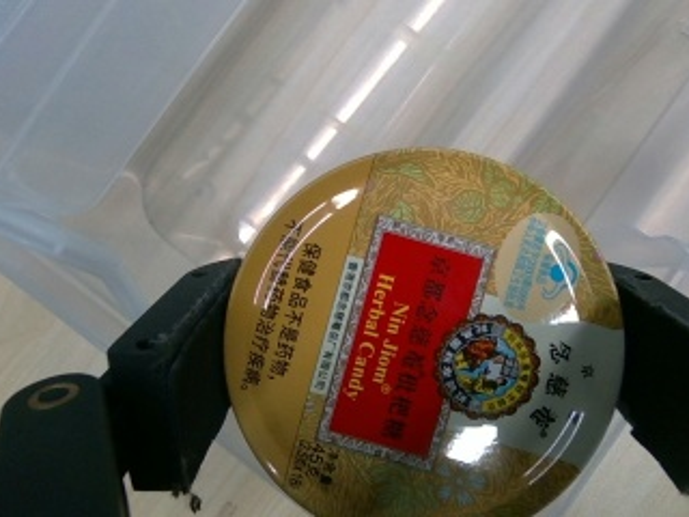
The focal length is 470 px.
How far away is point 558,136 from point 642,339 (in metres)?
0.148

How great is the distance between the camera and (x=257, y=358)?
8.0cm

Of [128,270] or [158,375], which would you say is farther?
[128,270]

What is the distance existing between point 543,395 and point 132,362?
63 millimetres

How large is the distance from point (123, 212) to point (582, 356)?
20.6cm

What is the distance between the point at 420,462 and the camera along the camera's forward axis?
0.077 meters

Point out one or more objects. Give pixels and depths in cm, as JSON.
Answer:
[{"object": "round candy tin", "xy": [423, 341], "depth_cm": 7.7}]

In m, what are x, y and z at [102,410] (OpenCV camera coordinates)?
(-0.031, 0.020, 0.062)

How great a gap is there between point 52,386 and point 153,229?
161mm

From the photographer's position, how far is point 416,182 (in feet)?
0.252

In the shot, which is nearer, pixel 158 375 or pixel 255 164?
pixel 158 375

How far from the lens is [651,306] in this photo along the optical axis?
76 mm

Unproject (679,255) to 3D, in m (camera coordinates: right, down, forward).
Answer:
(0.147, -0.001, 0.195)

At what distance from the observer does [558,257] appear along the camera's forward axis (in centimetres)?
7.5

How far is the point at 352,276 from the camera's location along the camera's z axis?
0.078m

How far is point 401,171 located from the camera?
0.077 meters

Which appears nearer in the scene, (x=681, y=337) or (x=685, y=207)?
(x=681, y=337)

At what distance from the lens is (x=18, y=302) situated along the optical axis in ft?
0.730
